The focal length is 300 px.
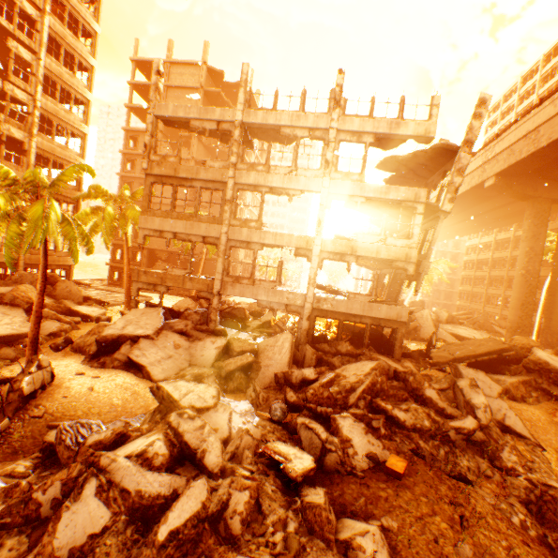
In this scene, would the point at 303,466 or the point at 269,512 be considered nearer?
the point at 269,512

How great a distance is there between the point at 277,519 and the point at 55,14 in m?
39.2

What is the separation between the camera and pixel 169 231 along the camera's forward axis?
656 inches

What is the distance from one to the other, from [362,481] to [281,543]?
8.33ft

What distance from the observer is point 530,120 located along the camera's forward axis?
69.8ft

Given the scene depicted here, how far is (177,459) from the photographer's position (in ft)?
18.9

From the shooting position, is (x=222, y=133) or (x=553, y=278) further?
(x=553, y=278)

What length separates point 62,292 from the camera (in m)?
21.2

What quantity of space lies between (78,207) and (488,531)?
3361 centimetres

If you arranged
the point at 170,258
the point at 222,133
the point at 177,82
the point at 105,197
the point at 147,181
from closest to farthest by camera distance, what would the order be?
the point at 147,181 → the point at 222,133 → the point at 105,197 → the point at 177,82 → the point at 170,258

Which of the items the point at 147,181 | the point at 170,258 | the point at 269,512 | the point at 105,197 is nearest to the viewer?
the point at 269,512

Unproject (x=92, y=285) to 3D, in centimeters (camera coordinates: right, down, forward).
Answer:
(-2487, 88, 4027)

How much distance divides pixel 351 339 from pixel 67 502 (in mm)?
14242

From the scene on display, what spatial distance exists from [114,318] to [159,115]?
13.4 m

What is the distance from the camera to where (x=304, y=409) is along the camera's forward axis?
9351 millimetres

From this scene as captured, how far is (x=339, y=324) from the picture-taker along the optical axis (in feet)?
51.2

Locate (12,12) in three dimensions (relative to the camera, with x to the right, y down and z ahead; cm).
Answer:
(-1904, -1904, 2181)

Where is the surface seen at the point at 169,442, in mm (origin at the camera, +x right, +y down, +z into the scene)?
(-2130, 3167, 5823)

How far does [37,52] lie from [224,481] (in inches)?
1241

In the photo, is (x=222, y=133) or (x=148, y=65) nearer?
(x=222, y=133)

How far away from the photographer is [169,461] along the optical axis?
17.9 ft

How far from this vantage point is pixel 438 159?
16.5 meters

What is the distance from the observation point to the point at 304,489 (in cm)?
592
